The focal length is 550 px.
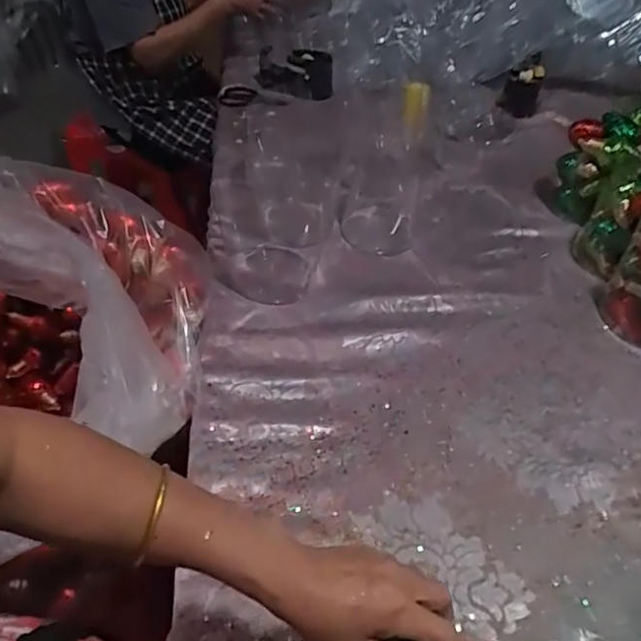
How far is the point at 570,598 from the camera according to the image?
0.556 metres

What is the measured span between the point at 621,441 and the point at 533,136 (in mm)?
634

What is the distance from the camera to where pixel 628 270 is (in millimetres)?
748

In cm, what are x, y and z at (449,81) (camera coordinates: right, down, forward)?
(28.0, -51.9, 115.9)

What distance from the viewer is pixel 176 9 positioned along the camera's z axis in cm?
129.4

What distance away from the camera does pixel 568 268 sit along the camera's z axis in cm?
86.6

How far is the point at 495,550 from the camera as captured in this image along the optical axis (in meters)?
0.581

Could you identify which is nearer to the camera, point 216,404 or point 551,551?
point 551,551

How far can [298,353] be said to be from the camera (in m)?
0.726

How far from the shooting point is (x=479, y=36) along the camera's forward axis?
1.127 m

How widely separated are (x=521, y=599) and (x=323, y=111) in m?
0.922

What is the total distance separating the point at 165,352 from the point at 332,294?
9.98 inches

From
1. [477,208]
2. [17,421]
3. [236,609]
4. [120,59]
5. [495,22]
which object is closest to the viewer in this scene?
[17,421]

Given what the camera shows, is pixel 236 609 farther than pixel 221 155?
No

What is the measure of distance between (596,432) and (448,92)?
776 millimetres

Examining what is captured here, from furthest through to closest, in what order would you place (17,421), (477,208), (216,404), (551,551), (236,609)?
(477,208) > (216,404) > (551,551) > (236,609) > (17,421)

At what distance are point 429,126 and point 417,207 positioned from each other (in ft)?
0.701

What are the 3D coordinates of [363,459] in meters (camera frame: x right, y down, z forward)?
(0.049, 0.157, 0.640)

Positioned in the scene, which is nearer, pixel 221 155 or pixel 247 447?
pixel 247 447

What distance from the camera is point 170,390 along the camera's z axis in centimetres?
64.8

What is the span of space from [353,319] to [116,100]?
97.2 cm

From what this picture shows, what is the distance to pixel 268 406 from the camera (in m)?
0.668

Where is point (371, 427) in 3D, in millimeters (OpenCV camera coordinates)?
(60, 126, 663)
